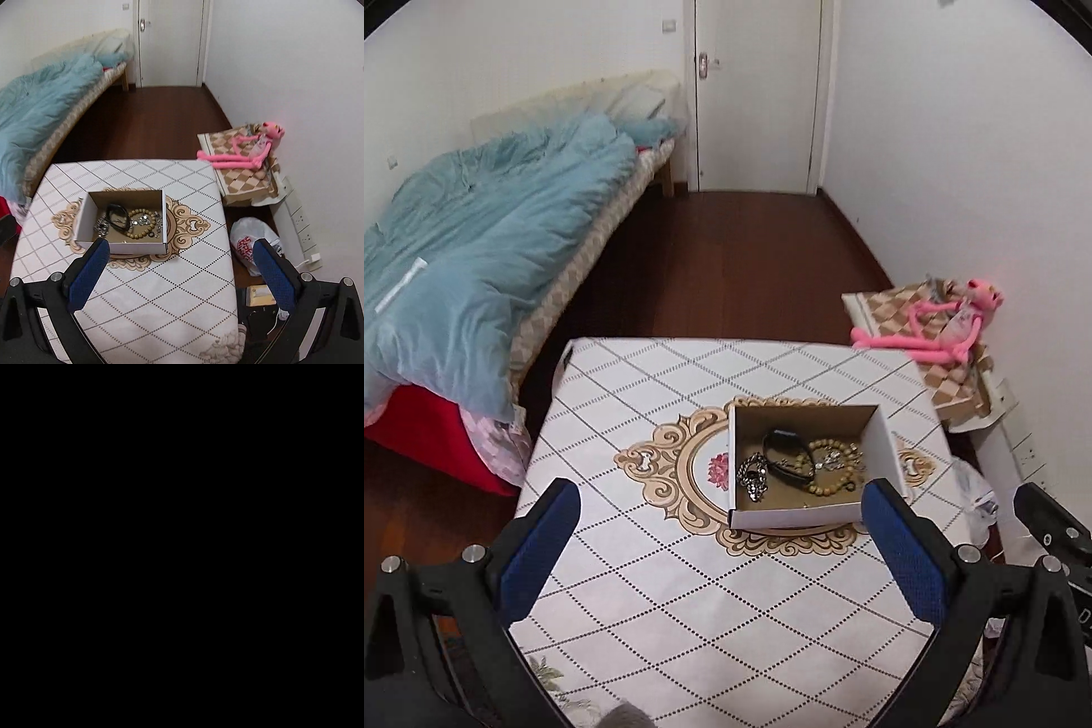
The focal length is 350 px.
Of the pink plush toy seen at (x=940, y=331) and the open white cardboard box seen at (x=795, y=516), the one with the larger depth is the pink plush toy.
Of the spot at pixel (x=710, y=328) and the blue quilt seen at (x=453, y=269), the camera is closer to the blue quilt seen at (x=453, y=269).
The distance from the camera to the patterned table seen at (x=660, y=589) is 0.293 m.
